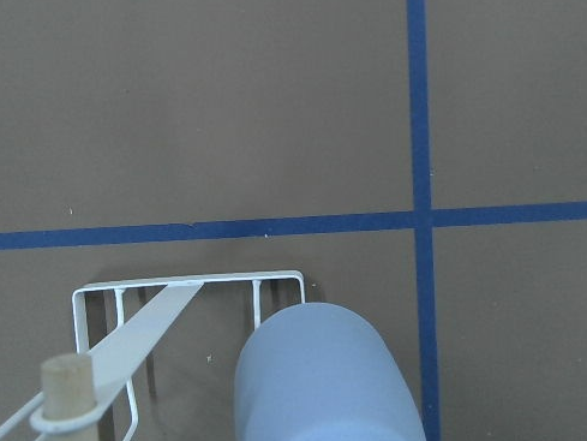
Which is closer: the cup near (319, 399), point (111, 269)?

the cup near (319, 399)

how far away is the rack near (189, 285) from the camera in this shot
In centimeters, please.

31.5 centimeters

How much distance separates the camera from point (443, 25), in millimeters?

305 millimeters

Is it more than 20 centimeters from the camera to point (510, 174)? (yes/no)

yes

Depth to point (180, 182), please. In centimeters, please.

31.9 centimeters

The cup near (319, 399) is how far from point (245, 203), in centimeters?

15.7 centimeters

